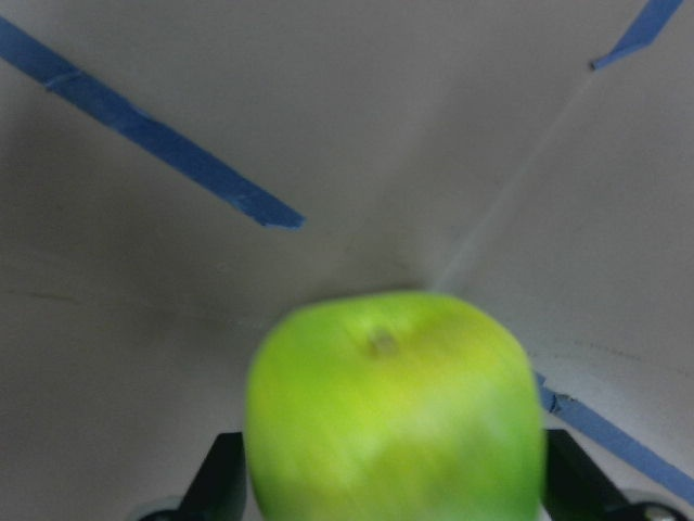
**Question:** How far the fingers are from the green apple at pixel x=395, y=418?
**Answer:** 0.9 inches

